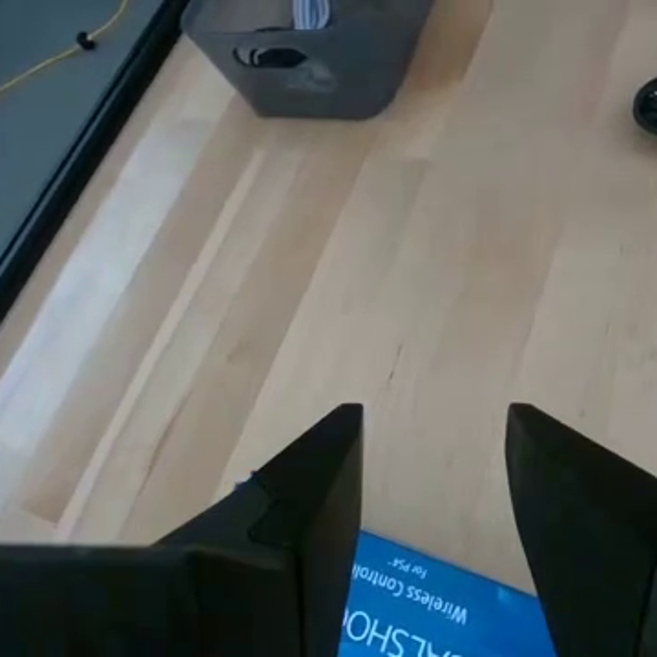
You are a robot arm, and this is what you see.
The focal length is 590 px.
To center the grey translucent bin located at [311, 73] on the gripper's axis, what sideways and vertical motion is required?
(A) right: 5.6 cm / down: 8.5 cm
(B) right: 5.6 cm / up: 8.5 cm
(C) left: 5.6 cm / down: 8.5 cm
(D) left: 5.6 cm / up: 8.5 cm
D
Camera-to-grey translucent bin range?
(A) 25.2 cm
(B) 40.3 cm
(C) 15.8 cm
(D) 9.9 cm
B
